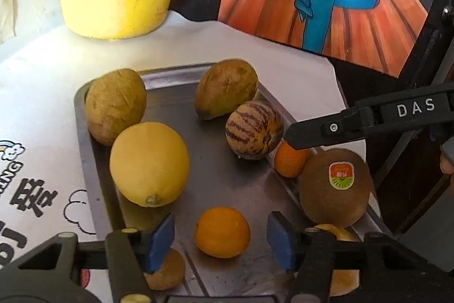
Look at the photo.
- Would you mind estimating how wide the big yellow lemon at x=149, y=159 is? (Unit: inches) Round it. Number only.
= 2
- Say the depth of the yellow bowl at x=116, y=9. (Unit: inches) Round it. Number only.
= 13
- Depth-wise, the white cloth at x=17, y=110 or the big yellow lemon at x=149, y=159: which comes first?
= big yellow lemon
